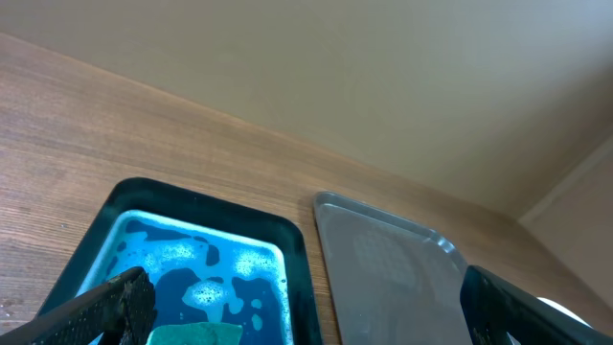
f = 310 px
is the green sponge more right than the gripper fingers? no
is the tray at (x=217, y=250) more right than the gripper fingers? no
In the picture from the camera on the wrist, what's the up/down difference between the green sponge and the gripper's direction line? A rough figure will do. 4 inches down
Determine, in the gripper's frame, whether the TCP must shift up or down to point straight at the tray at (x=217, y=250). down
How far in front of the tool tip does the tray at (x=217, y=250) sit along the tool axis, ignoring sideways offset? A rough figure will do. around 7 inches
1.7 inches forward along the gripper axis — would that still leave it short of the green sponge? yes
